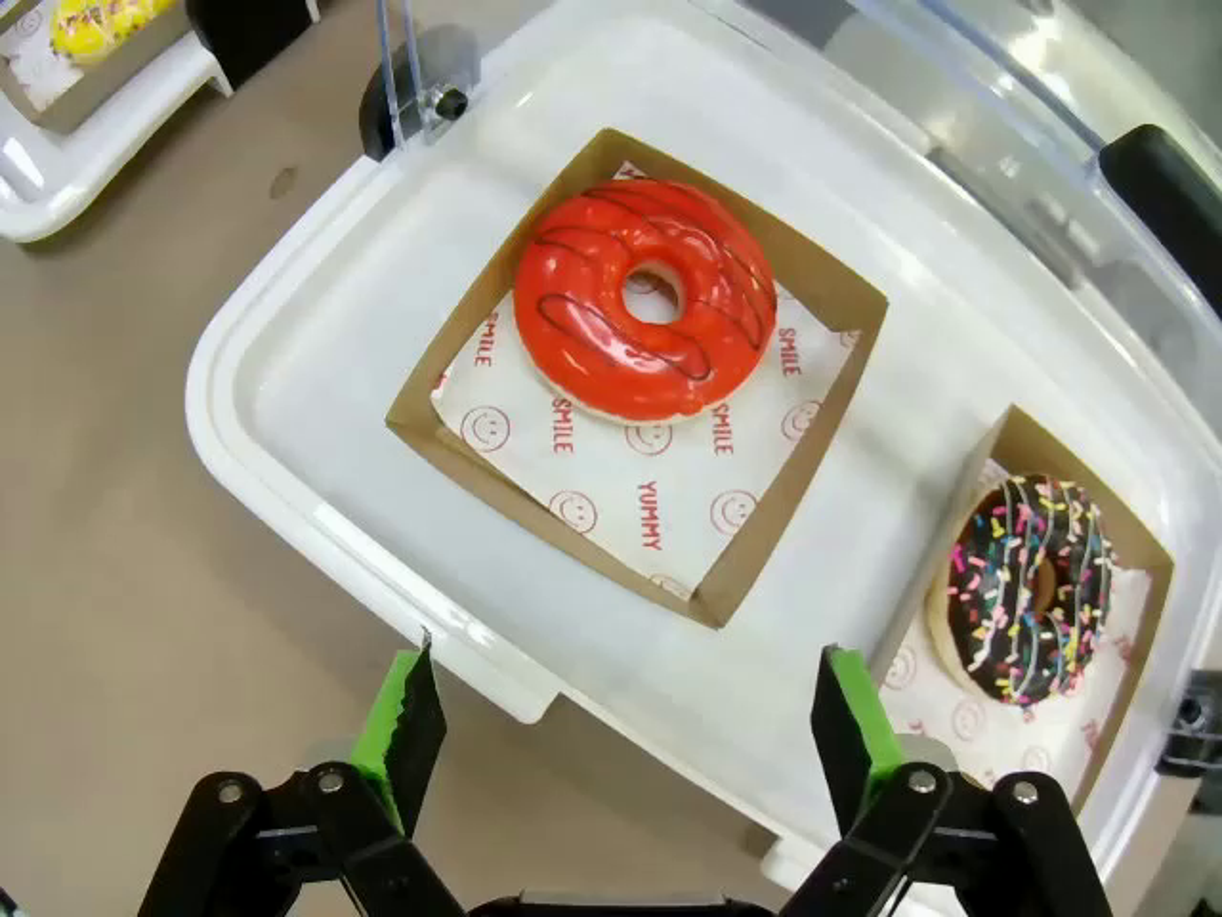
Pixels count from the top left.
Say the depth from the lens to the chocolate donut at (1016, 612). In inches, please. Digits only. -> 8.8
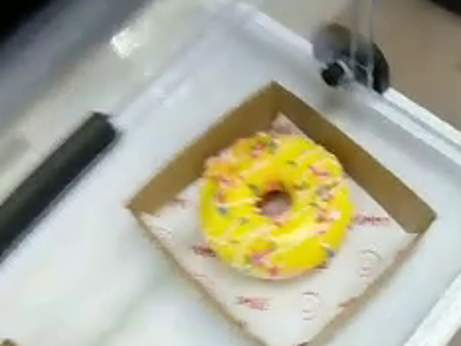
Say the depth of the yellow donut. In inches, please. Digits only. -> 16.1
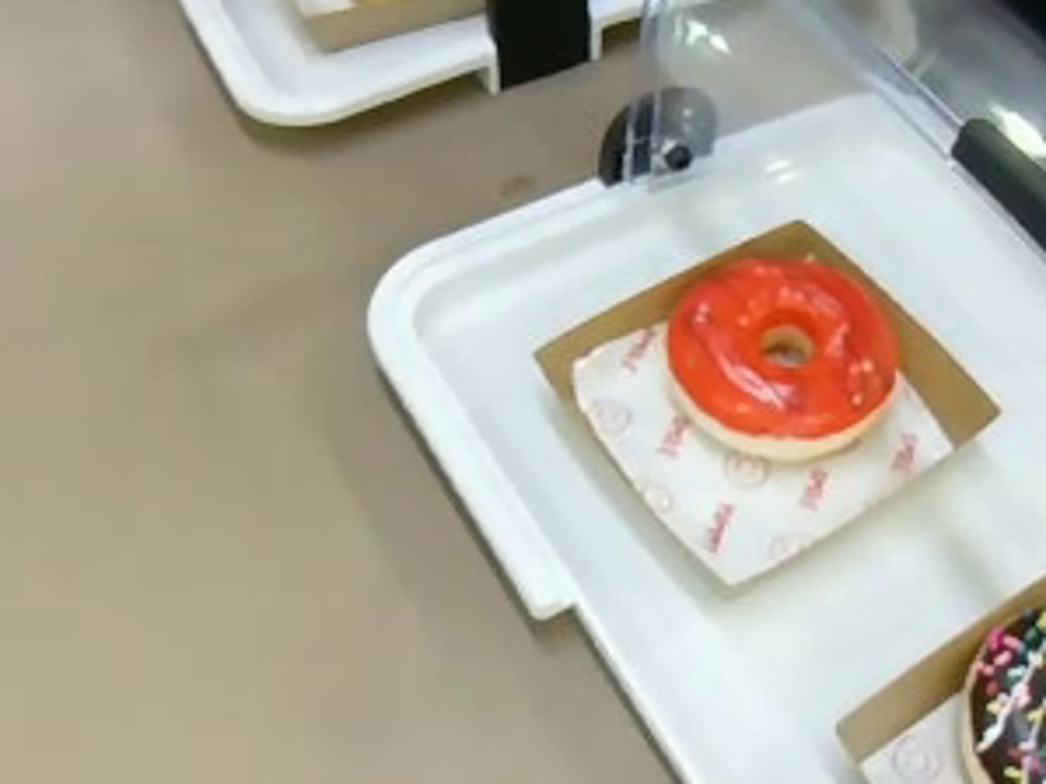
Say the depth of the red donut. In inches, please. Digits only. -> 19.7
